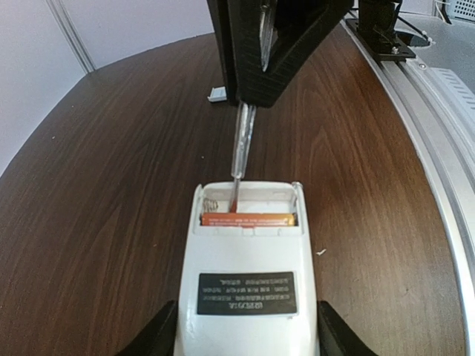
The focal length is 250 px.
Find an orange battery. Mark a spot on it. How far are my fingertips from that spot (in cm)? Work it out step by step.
Where the fingertips would meet: at (246, 315), depth ≈ 9.3 cm
Orange battery: at (210, 219), depth ≈ 11.3 cm
Ahead = object depth - fingertip depth = 11.3 - 9.3 = 2.0 cm
Right of the fingertips ≈ -1.6 cm
Down from the fingertips ≈ -3.8 cm
Straight-line distance = √(ahead² + right² + down²) = √(2.0² + (-1.6)² + (-3.8)²) = 4.6 cm
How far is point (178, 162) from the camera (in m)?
0.23
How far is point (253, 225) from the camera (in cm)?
11.0
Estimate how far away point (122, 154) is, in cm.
26.8
